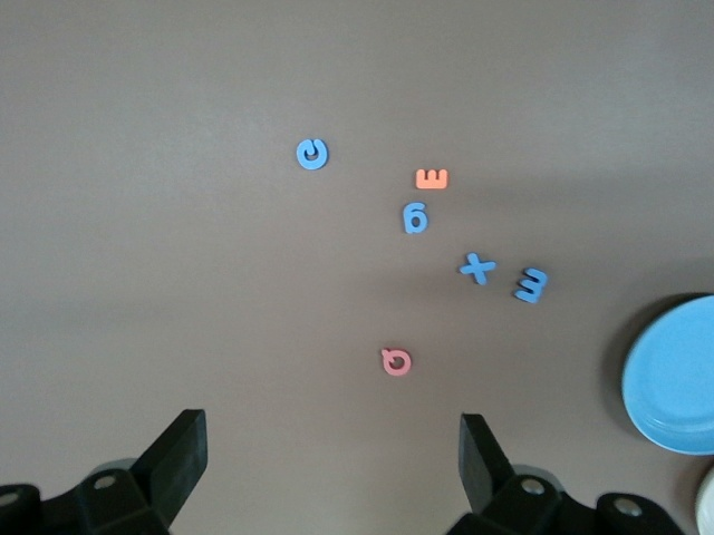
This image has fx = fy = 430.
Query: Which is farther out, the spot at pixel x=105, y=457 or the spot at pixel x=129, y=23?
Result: The spot at pixel x=105, y=457.
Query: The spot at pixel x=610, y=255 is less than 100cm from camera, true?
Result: Yes.
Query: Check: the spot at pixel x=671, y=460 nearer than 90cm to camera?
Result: Yes.
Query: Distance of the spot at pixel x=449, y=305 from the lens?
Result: 49.9cm.
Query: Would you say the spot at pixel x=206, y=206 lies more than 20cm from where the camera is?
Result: Yes.
